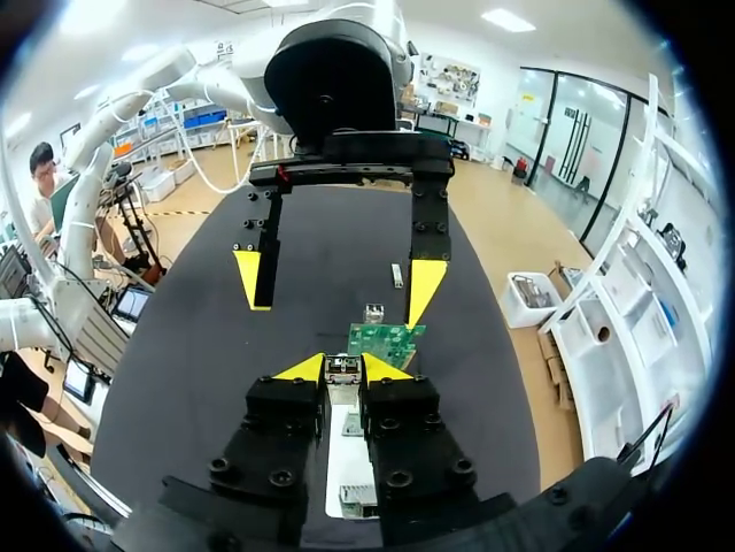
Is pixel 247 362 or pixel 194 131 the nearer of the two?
pixel 247 362

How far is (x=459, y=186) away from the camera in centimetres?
261.1

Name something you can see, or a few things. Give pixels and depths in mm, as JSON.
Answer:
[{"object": "spare module", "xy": [396, 274], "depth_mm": 442}, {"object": "green board", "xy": [385, 339], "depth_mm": 213}, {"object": "small metal optical module", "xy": [342, 368], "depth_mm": 104}]

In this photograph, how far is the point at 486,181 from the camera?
2.928 meters

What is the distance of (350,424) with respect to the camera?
0.669 feet

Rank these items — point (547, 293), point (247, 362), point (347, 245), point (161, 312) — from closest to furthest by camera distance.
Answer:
point (247, 362) < point (161, 312) < point (347, 245) < point (547, 293)

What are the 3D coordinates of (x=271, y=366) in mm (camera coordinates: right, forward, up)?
(-111, 303, -136)

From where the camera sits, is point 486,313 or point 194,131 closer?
point 486,313

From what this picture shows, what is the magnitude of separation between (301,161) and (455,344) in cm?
33.7

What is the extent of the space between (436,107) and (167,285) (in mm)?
4268

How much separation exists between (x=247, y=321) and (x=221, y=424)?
0.170 m

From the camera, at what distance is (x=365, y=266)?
1.517 feet

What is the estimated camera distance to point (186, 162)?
2.550 m

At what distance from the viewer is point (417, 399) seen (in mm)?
68

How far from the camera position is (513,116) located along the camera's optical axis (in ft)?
9.978

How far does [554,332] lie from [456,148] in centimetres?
338.2

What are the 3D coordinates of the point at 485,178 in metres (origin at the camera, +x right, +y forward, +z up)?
(1.929, 2.975, 1.291)

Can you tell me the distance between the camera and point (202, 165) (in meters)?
2.887
